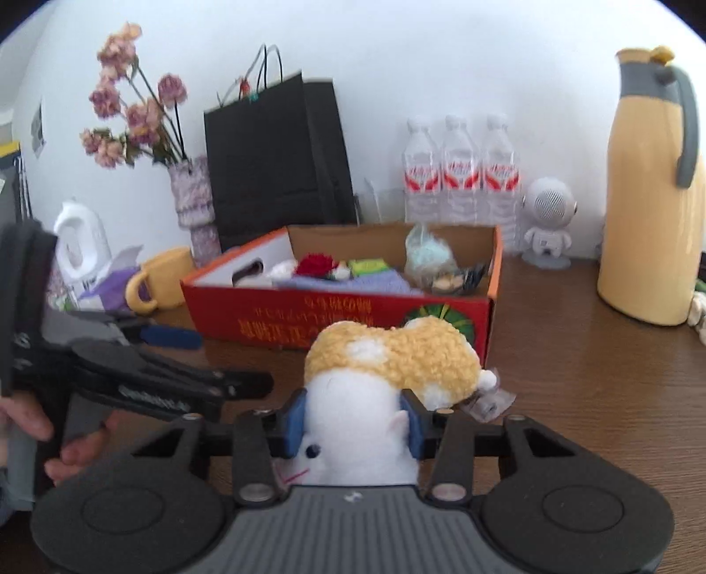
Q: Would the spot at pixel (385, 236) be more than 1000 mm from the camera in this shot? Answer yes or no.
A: no
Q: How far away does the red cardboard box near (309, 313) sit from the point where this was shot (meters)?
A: Around 0.277 m.
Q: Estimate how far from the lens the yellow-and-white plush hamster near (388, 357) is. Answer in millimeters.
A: About 135 mm.
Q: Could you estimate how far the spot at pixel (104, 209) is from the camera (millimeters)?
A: Maybe 975 mm.
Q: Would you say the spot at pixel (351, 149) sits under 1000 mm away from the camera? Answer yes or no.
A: yes
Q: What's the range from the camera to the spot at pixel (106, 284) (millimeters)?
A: Around 422 mm.
